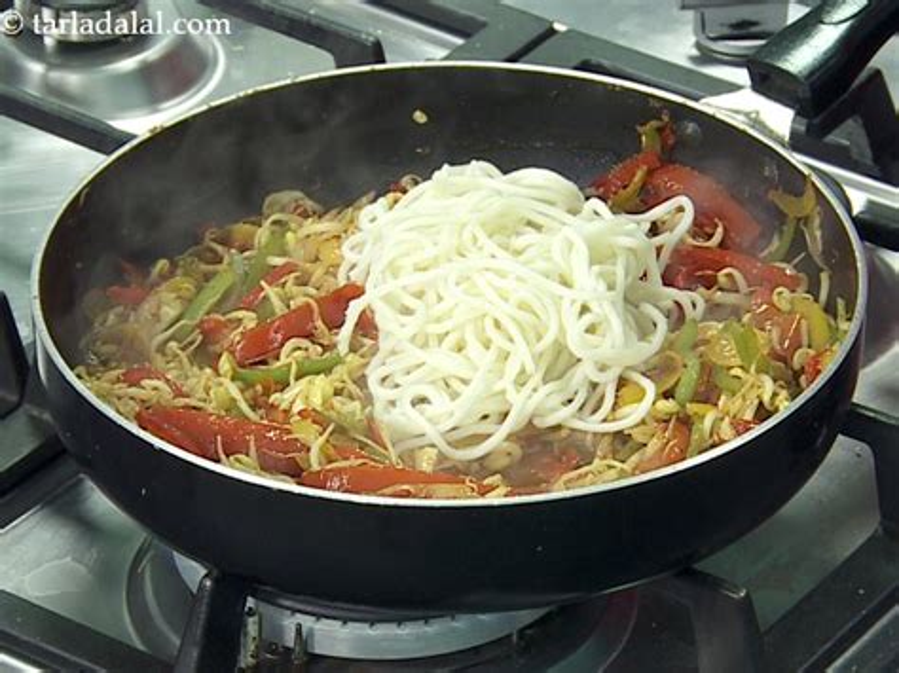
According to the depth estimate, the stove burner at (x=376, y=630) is 857 mm from the camera.
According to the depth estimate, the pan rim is 780 mm from the camera.
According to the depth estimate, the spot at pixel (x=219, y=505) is 799 mm from the camera.
